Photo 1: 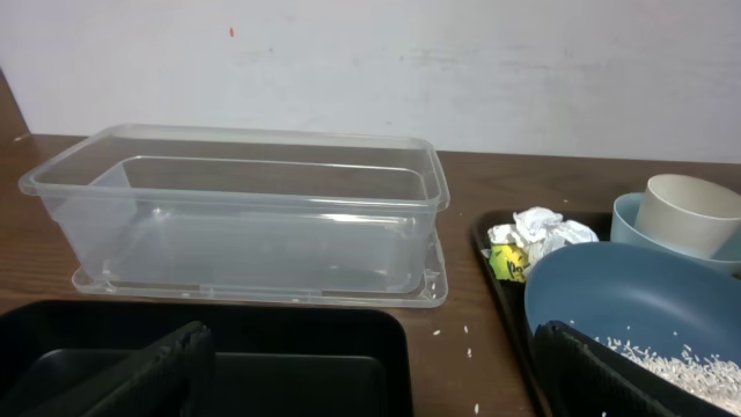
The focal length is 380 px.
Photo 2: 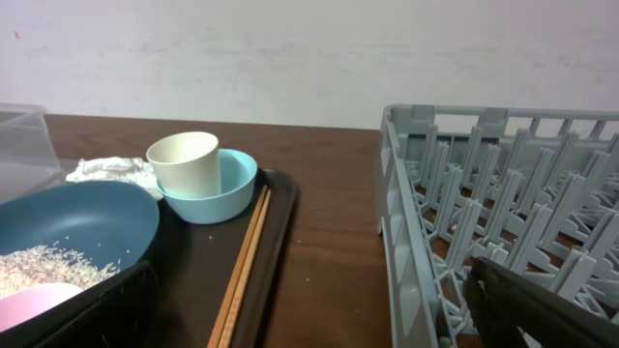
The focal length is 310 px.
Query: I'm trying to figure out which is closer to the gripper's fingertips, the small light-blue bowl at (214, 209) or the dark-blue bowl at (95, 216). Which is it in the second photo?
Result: small light-blue bowl
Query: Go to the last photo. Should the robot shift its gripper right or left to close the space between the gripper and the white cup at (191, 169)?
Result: left
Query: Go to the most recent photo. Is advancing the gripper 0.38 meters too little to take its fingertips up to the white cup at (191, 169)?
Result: nope
